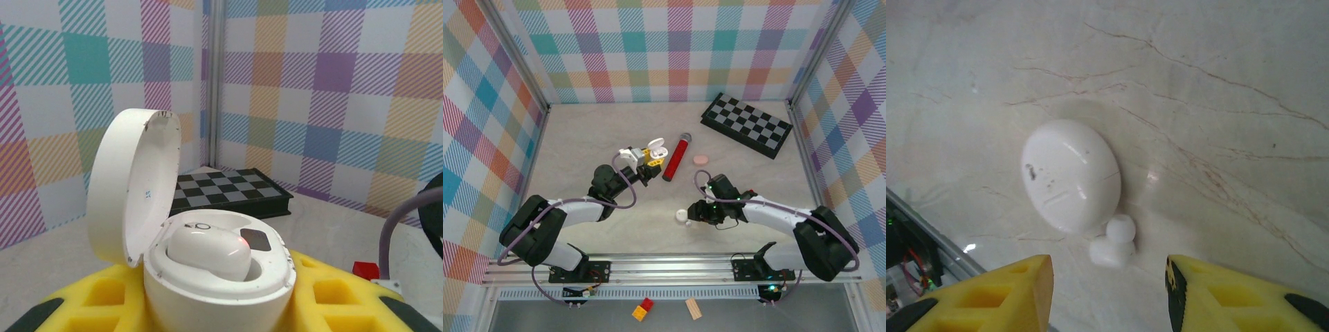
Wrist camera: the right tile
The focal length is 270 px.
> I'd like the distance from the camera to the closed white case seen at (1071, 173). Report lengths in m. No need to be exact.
0.10
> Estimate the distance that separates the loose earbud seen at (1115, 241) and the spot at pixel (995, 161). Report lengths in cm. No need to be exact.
10
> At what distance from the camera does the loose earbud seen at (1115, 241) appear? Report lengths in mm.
113
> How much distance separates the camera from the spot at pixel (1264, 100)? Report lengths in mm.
73
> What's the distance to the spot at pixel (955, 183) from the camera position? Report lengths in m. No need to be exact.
0.23
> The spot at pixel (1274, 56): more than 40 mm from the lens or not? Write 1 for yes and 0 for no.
1
